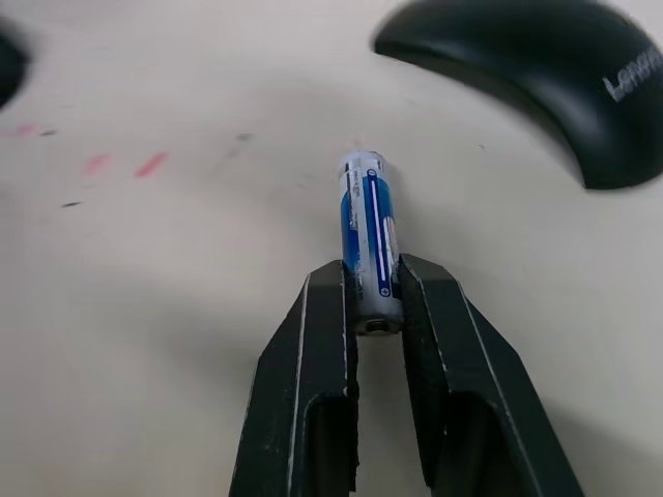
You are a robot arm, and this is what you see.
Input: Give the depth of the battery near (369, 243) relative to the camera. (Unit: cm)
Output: 9.7
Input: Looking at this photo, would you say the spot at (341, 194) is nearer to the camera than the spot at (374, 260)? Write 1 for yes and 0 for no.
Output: 0
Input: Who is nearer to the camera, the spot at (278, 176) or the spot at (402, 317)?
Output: spot at (402, 317)
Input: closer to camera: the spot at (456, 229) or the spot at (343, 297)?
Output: spot at (343, 297)
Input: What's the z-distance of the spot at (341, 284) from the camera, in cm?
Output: 8.3
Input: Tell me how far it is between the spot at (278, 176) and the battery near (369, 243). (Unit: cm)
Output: 4.7
